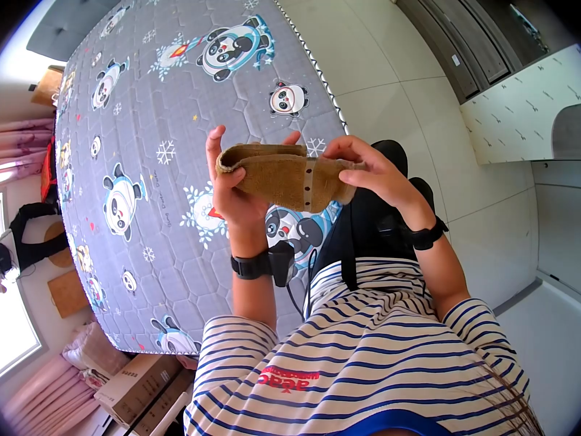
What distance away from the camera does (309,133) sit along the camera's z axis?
1.810 ft

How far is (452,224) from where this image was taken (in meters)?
0.956

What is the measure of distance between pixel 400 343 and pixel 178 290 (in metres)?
0.716

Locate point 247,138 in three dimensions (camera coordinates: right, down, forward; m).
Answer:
(-0.117, -0.221, 0.582)

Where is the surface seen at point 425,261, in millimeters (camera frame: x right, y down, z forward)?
(218, 67, 310)

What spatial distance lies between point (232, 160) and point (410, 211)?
238 millimetres

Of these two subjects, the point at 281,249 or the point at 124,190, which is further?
the point at 124,190

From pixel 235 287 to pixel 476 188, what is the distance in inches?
49.82

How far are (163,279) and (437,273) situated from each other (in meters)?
0.809

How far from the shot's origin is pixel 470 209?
0.910 meters

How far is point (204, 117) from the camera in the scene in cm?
59.5

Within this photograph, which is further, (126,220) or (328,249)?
(126,220)

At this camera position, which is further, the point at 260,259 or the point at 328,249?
the point at 328,249

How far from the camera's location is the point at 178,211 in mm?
647

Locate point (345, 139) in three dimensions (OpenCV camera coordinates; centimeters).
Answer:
(6.7, -9.7, 26.0)

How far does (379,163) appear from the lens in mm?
256

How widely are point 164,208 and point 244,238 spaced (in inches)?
19.61

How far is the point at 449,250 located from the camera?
0.944ft

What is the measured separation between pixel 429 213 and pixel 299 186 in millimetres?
189

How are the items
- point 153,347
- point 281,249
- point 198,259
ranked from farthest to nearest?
point 153,347, point 198,259, point 281,249

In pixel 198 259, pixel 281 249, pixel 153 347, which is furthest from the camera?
pixel 153 347

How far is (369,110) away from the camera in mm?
2364

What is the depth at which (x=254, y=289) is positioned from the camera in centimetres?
33.5
